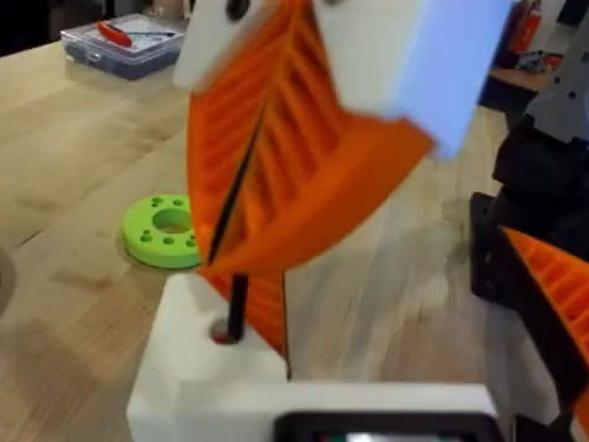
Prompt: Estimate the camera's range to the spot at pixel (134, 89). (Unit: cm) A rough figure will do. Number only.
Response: 66

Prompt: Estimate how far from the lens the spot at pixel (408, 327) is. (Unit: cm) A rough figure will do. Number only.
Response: 38

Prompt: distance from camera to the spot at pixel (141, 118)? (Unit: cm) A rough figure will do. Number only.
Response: 59

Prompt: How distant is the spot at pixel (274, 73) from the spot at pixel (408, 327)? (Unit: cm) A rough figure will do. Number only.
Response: 30

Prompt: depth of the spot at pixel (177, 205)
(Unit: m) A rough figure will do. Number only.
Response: 0.43

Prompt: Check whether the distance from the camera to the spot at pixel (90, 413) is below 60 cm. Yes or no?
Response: Yes.

